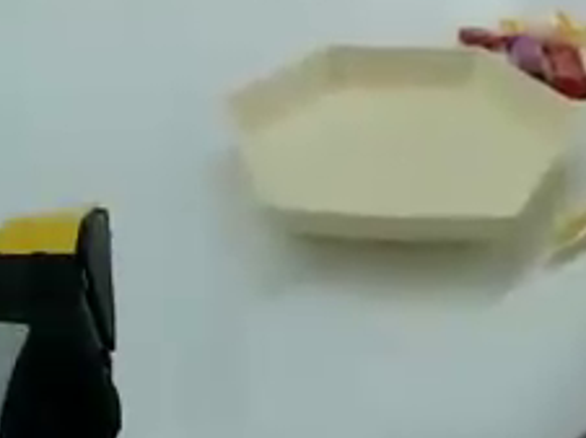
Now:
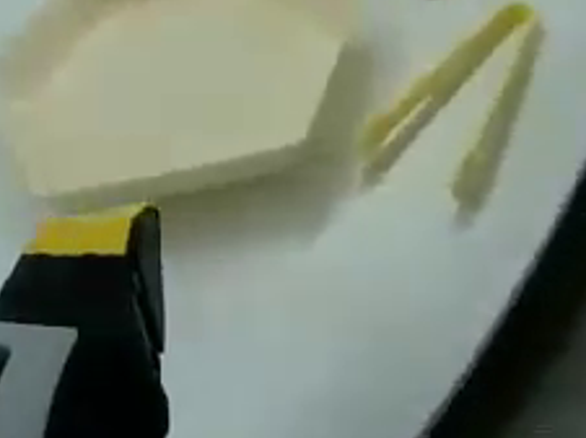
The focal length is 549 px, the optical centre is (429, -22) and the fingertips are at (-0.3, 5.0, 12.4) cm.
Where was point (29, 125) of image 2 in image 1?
[266, 155]
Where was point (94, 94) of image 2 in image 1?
[326, 146]
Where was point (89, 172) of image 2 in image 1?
[320, 201]
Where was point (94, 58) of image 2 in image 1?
[332, 116]
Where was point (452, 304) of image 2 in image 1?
out of view
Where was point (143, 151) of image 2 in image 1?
[366, 200]
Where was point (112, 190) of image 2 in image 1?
[338, 219]
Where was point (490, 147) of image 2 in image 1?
out of view
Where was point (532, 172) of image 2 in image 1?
out of view
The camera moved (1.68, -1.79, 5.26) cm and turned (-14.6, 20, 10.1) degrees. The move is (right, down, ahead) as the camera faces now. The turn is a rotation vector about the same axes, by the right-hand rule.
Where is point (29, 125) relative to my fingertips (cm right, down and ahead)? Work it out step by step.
In image 1: (266, 155)
Lens distortion: too large to triangulate
Estimated depth ≈ 21.7 cm
Right of the camera ≈ -20.3 cm
Down from the camera ≈ 7.5 cm
Offset = (right, down, depth) − fingertips = (-20.3, 7.5, 21.7) − (-0.3, 5.0, 12.4) = (-20.0, 2.5, 9.3) cm
Between the fingers? no
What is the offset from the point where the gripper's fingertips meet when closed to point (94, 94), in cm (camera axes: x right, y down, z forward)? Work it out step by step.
In image 1: (326, 146)
Lens distortion: too large to triangulate
Estimated depth ≈ 24.8 cm
Right of the camera ≈ -17.8 cm
Down from the camera ≈ 6.2 cm
Offset = (right, down, depth) − fingertips = (-17.8, 6.2, 24.8) − (-0.3, 5.0, 12.4) = (-17.5, 1.2, 12.4) cm
Between the fingers? no
